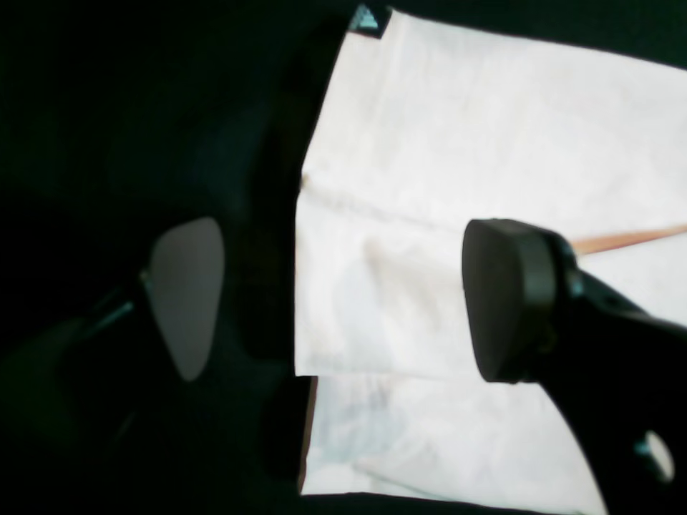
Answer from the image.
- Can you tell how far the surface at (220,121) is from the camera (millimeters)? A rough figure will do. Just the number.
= 196
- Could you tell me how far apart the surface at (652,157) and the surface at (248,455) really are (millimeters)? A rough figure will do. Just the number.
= 265
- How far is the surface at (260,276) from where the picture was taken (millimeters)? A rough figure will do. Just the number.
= 203
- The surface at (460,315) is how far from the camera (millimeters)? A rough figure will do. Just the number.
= 202
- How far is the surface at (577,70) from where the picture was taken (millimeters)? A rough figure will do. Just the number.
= 190
